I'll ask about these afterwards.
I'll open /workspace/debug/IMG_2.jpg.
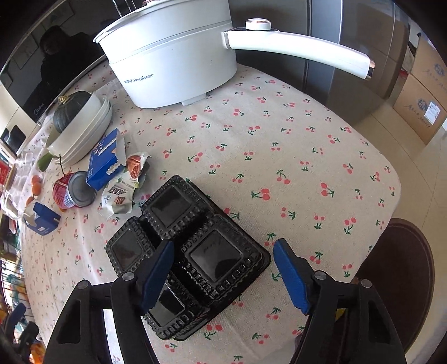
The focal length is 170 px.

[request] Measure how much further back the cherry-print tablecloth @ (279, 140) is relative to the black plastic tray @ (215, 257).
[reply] 2.9 inches.
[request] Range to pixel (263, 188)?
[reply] 6.3 inches.
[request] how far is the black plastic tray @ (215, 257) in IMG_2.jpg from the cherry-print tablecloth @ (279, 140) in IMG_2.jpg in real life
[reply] 5.8 inches.
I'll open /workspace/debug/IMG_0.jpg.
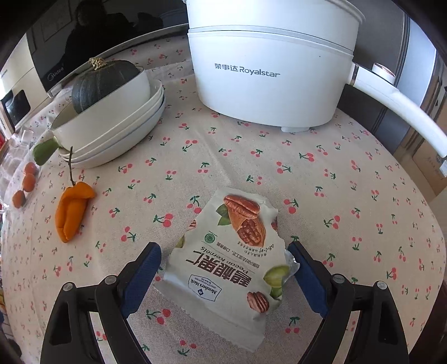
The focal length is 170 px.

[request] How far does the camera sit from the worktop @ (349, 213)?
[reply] 5.0 inches.
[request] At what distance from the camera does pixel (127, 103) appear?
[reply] 5.5 inches.
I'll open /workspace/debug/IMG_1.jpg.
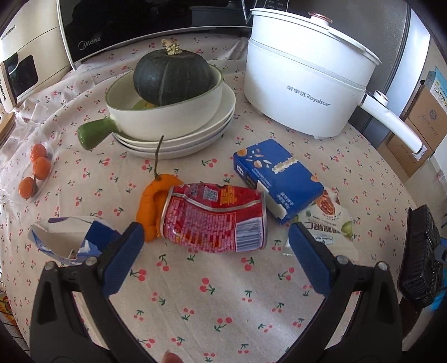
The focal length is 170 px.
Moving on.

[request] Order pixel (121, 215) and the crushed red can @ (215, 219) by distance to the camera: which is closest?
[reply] The crushed red can @ (215, 219).
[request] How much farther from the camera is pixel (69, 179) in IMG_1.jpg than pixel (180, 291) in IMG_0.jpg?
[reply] 3.6 inches.
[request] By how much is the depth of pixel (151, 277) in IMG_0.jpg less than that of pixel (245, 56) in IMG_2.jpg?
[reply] 11.7 inches.
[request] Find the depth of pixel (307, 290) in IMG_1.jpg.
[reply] 4.8 inches.
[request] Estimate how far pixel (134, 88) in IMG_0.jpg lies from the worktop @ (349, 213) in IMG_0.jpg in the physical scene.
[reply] 9.9 inches.
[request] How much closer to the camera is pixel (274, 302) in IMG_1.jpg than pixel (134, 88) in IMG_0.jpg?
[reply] 0.9 inches.
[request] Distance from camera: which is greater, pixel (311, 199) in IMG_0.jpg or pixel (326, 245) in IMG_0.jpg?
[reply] Pixel (311, 199) in IMG_0.jpg.
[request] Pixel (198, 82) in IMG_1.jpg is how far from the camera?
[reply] 6.8 inches.
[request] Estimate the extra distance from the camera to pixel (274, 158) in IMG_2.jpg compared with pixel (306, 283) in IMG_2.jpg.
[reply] 4.2 inches.
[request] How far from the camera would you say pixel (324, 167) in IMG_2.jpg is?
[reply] 6.3 inches.
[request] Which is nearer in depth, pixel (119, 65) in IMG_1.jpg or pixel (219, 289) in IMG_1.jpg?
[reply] Pixel (219, 289) in IMG_1.jpg.
